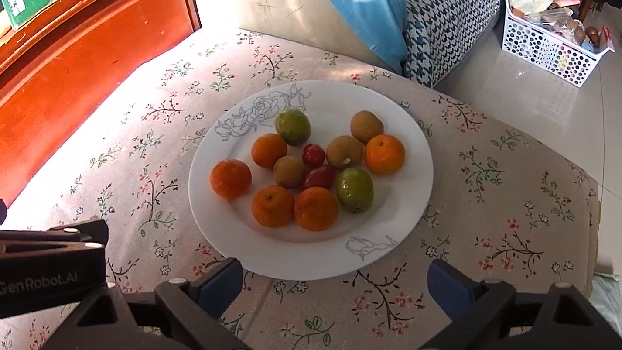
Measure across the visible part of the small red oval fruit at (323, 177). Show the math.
Actual span ≈ 2.3 cm
Edge pixels: (305, 177), (335, 177)
Span in the image = 335 - 305 = 30 px
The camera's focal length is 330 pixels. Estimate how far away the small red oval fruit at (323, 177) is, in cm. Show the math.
Distance = focal length * actual span / span in the image = 330 * 2.3 / 30 = 25.3 cm
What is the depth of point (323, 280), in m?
0.221
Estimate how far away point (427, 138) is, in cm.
29.0
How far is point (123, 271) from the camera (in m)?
0.223
